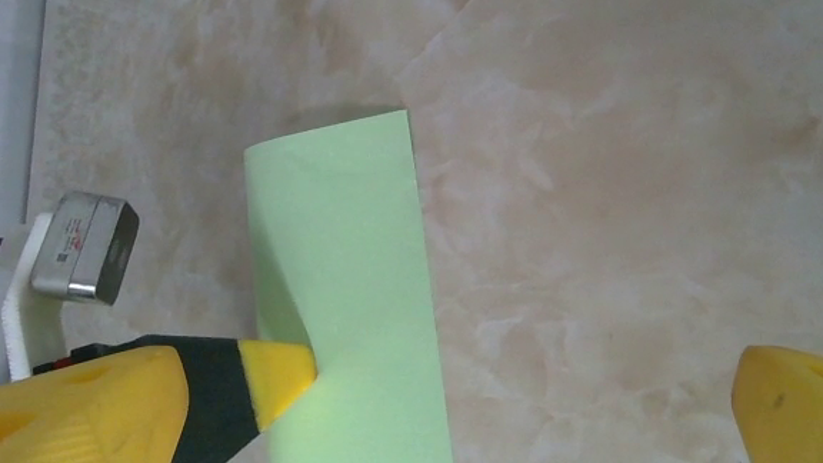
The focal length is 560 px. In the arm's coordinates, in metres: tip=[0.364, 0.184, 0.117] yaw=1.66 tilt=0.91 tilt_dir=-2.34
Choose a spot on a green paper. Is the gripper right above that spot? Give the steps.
Green paper: at (335, 215)
Going straight down, the gripper lands at: (679, 326)
Gap right in the image ≈ -0.165 m
Gap up in the image ≈ 0.044 m
Image right, in the arm's axes = (cos(yaw), sin(yaw)) = (cos(1.66), sin(1.66)) = (-0.089, 0.996)
Image up, in the arm's axes = (-sin(yaw), cos(yaw)) = (-0.996, -0.089)
Move = gap right × image right + gap up × image up = -0.165 × (-0.089, 0.996) + 0.044 × (-0.996, -0.089) = (-0.029, -0.168) m
New position = tip + move = (0.364, 0.184) + (-0.029, -0.168) = (0.335, 0.016) m
Length of the move = √((-0.029)² + (-0.168)²) = 0.170 m
Lined up (within 0.02 m)? 0.170 ≥ 0.02, so no
